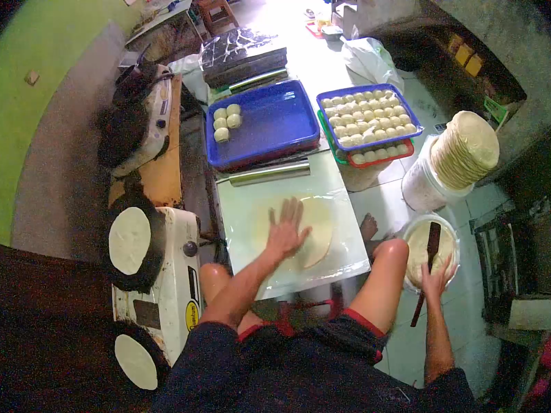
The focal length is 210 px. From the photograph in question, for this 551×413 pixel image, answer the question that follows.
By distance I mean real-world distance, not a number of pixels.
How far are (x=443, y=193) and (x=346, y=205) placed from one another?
0.52 metres

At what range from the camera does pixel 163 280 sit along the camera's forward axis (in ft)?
1.83

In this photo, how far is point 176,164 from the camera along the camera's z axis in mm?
780

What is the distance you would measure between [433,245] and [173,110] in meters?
1.25

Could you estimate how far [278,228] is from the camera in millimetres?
597

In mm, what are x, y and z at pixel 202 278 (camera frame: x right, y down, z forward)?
(-232, 227, 619)

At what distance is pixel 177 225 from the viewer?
60.9cm

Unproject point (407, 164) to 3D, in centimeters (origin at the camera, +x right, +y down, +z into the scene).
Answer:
(79.7, -25.6, 108.3)

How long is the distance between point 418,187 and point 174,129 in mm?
1147

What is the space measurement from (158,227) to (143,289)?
0.21m

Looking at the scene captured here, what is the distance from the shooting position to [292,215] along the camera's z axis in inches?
23.94

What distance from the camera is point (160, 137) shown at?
2.620 feet

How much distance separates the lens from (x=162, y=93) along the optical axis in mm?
862

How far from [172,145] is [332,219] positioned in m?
0.71

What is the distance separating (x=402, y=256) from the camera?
522 mm

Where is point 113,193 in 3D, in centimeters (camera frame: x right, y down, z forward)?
(-61.5, -4.8, 63.2)

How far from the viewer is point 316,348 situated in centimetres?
46.0

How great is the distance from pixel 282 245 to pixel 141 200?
1.701ft
